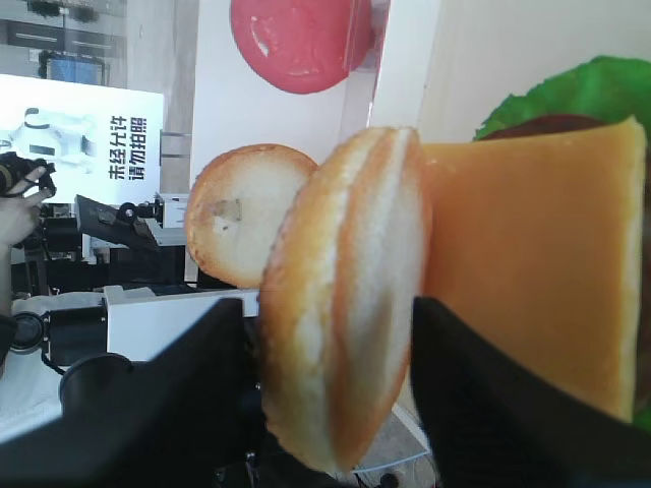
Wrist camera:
### how far point (453, 371) from point (493, 240)
Give it in centimetres.
Approx. 7.0 cm.

### What's the z-distance of point (544, 280) from the camera, in centimetres?
Approx. 13.6 cm.

### How far into the scene is point (44, 359), counting from the camera, in centimetres?
Approx. 89.0 cm.

### Next, the distance between point (544, 280) and point (130, 259). Give it in centimetres.
Approx. 218.7 cm.

### How far does point (130, 259) lie from the point of view of this shot, in centimetres?
Approx. 212.5 cm.

